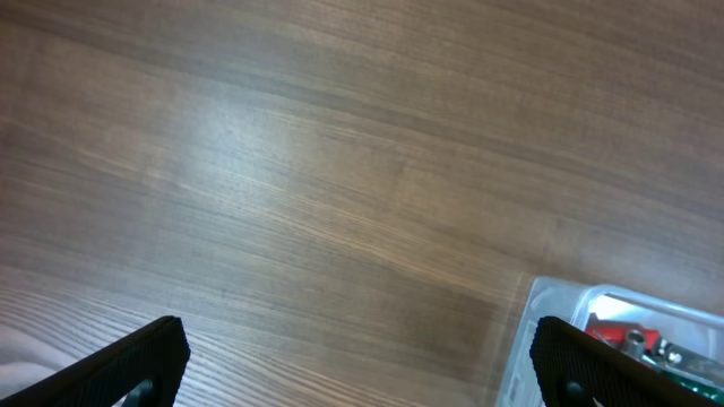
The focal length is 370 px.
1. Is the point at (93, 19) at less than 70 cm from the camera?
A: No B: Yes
B
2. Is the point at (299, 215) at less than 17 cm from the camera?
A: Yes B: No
B
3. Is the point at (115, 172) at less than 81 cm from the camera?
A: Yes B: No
A
